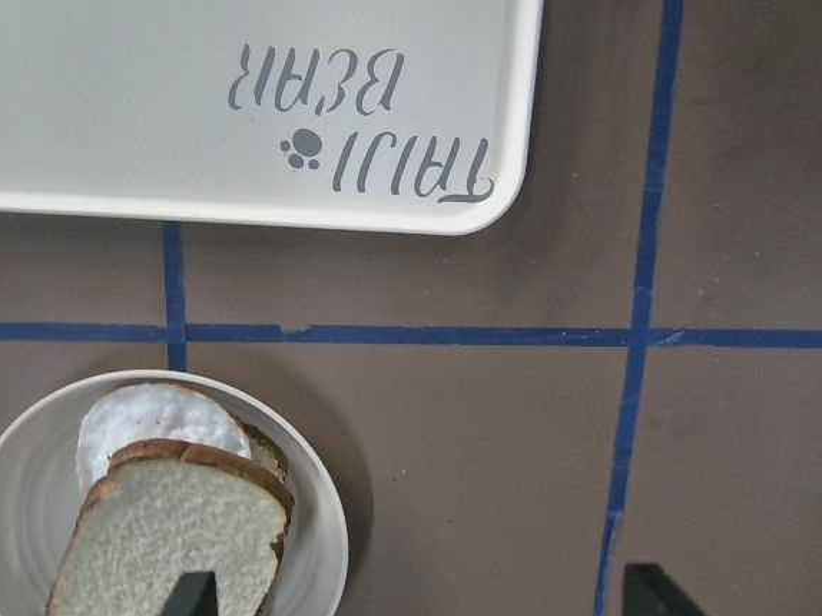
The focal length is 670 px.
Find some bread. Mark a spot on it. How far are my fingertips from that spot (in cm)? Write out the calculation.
Where the fingertips would meet: pixel (415, 583), depth ≈ 16.0 cm
Bread: pixel (178, 507), depth ≈ 32.6 cm
Forward = object depth - fingertip depth = 32.6 - 16.0 = 16.6 cm
Right of the fingertips ≈ -10.4 cm
Down from the fingertips ≈ 2.3 cm
Total distance = √(forward² + right² + down²) = √(16.6² + (-10.4)² + 2.3²) = 19.7 cm
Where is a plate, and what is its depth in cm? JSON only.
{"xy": [27, 497], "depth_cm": 36.5}
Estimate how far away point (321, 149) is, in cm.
33.0
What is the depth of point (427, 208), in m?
0.337
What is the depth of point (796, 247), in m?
0.343
